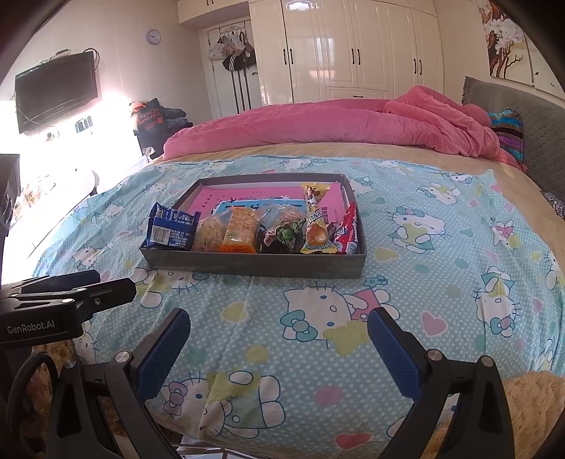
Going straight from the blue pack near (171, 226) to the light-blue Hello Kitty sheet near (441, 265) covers 36.2 cm.
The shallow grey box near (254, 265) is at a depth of 25.2 cm.
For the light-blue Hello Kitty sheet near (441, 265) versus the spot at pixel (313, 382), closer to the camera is the spot at pixel (313, 382).
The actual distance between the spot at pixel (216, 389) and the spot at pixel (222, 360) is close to 3.1 cm.
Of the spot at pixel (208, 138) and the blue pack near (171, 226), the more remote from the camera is the spot at pixel (208, 138).
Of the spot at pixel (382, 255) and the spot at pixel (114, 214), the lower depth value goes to the spot at pixel (382, 255).
